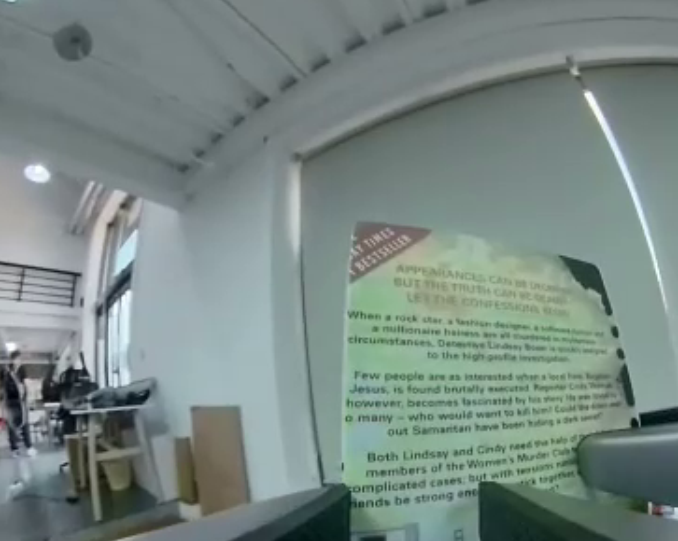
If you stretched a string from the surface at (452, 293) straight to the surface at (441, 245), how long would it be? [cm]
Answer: 2.4 cm
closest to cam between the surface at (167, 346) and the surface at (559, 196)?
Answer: the surface at (559, 196)
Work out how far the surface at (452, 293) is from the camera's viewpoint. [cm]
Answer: 11.2 cm
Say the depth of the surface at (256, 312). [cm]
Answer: 154.7 cm
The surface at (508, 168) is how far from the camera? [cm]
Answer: 115.6 cm
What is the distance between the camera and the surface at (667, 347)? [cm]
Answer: 57.1 cm
